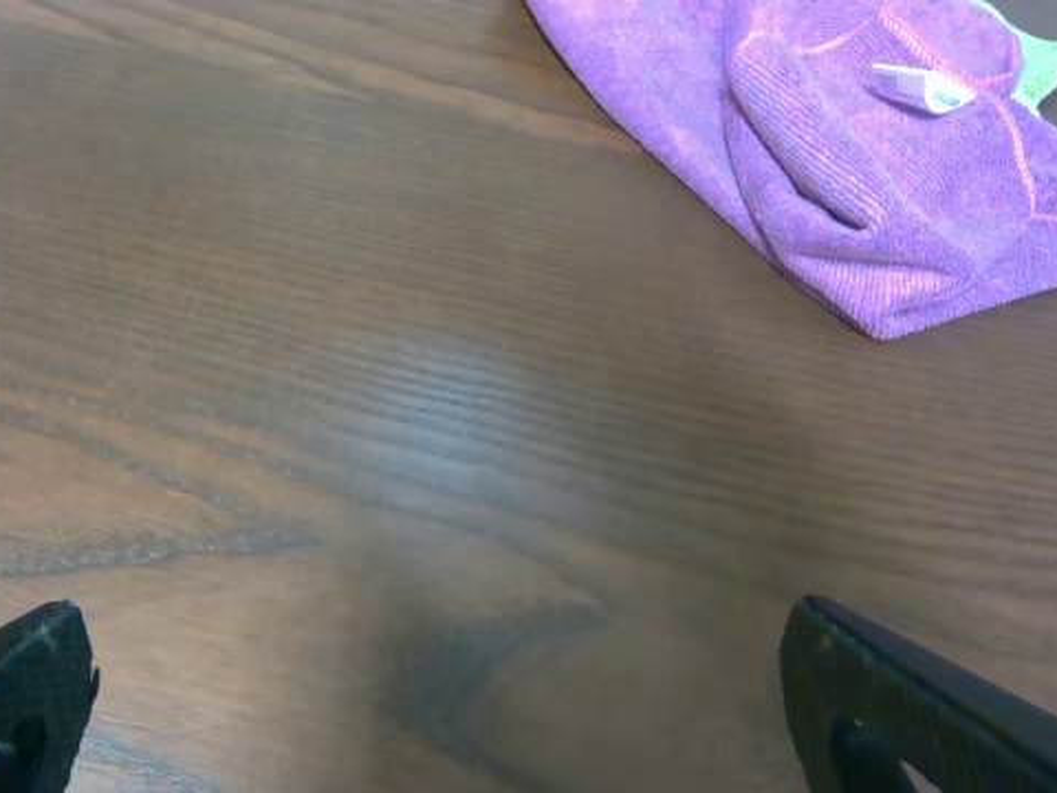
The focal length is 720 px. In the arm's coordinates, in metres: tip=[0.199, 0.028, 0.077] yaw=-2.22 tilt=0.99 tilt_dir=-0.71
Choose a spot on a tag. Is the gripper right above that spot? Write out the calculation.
Tag: at (912, 87)
Where the gripper would land: (392, 738)
Error right in the picture ≈ 0.185 m
Error up in the picture ≈ 0.217 m
Picture right, in the arm's axes = (cos(yaw), sin(yaw)) = (cos(-2.22), sin(-2.22)) = (-0.605, -0.797)
Picture up, in the arm's axes = (-sin(yaw), cos(yaw)) = (0.797, -0.605)
Move = error right * picture right + error up * picture up = 0.185 * (-0.605, -0.797) + 0.217 * (0.797, -0.605) = (0.061, -0.279) m
New position = tip + move = (0.199, 0.028) + (0.061, -0.279) = (0.260, -0.251) m
Distance to move = sqrt(0.061^2 + (-0.279)^2) = 0.286 m
Lined up (within 0.02 m)? 0.286 >= 0.02, so no
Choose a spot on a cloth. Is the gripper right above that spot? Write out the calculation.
Cloth: at (928, 216)
Where the gripper would land: (392, 738)
Error right in the picture ≈ 0.176 m
Error up in the picture ≈ 0.160 m
Picture right, in the arm's axes = (cos(yaw), sin(yaw)) = (cos(-2.22), sin(-2.22)) = (-0.605, -0.797)
Picture up, in the arm's axes = (-sin(yaw), cos(yaw)) = (0.797, -0.605)
Move = error right * picture right + error up * picture up = 0.176 * (-0.605, -0.797) + 0.160 * (0.797, -0.605) = (0.021, -0.237) m
New position = tip + move = (0.199, 0.028) + (0.021, -0.237) = (0.220, -0.209) m
Distance to move = sqrt(0.021^2 + (-0.237)^2) = 0.238 m
Lined up (within 0.02 m)? 0.238 >= 0.02, so no
